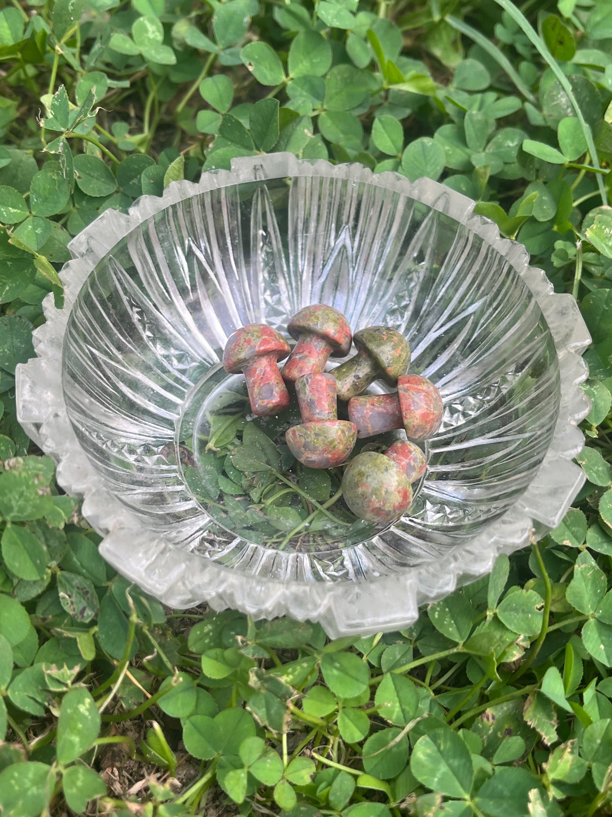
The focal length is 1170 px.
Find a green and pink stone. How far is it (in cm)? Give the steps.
Pixel: (320, 424)
Edge pixels: (313, 372), (325, 467)
Apparent size = sqrt((325 - 313)**2 + (467 - 372)**2) = 96 px
Real size ~ 3.4 cm
Depth = focal length * real size / apparent size = 1170 * 3.4 / 96 = 41.4 cm
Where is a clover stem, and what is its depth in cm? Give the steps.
Pixel: (544, 615)
Edge pixels: (518, 677), (536, 542)
Apparent size = sqrt((536 - 518)**2 + (677 - 542)**2) = 136 px
Real size ~ 4.8 cm
Depth = focal length * real size / apparent size = 1170 * 4.8 / 136 = 41.3 cm
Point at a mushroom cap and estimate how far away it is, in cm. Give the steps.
Pixel: (376, 488)
Edge pixels: (352, 459), (400, 515)
Apparent size = sqrt((400 - 352)**2 + (515 - 459)**2) = 74 px
Real size ~ 2.5 cm
Depth = focal length * real size / apparent size = 1170 * 2.5 / 74 = 39.5 cm
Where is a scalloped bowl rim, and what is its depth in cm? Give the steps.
Pixel: (289, 595)
Edge pixels: (20, 407), (574, 456)
Apparent size = sqrt((574 - 20)**2 + (456 - 407)**2) = 556 px
Real size ~ 17.7 cm
Depth = focal length * real size / apparent size = 1170 * 17.7 / 556 = 37.2 cm
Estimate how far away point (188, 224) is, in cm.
45.1
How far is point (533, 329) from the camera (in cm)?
42.5
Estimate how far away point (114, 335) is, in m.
0.43
